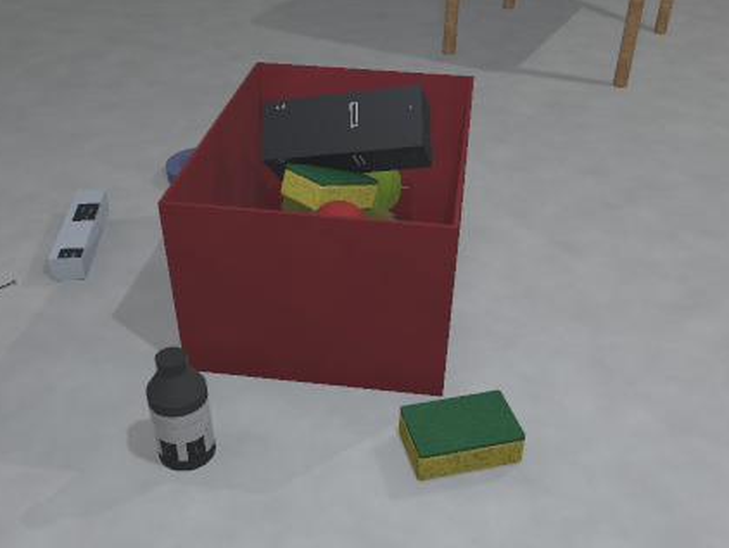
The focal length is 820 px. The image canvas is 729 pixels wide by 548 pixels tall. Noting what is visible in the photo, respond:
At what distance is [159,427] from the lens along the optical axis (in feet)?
2.596

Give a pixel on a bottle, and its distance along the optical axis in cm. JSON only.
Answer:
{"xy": [180, 412], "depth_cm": 77.5}

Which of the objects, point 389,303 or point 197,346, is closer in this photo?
point 389,303

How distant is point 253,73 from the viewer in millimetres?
1122

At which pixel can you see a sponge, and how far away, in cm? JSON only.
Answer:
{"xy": [460, 434], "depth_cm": 81.2}

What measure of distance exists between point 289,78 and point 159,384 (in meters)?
0.543

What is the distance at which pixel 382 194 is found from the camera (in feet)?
3.545

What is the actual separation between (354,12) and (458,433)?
4.897 feet

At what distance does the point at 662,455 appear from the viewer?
33.16 inches

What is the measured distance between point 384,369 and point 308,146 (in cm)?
27.3

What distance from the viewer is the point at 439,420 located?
2.717 ft

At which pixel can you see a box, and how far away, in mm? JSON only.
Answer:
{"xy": [78, 235], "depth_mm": 1122}

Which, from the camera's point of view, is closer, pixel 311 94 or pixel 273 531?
pixel 273 531

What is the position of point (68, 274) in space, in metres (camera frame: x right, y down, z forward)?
(-0.393, 0.000, 1.092)

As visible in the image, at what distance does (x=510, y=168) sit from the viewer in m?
1.382

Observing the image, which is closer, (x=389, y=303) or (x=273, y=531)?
(x=273, y=531)

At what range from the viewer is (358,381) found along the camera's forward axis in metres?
0.920

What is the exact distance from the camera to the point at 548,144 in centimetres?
146.0

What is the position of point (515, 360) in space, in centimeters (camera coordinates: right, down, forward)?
(18.0, 10.3, 96.8)

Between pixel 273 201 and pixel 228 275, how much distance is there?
0.420 m
